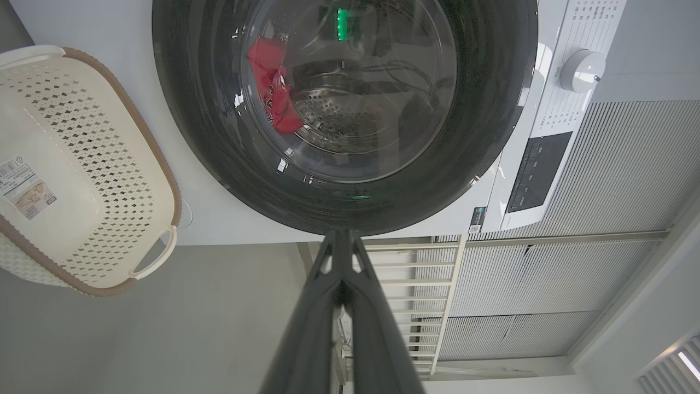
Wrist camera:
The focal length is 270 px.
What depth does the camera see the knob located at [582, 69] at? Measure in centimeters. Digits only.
35.7

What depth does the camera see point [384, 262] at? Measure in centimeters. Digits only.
206.4

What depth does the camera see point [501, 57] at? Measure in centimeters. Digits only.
33.1

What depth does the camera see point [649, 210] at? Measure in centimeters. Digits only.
169.2

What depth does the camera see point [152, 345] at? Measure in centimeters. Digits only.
57.7

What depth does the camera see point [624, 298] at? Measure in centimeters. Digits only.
223.0

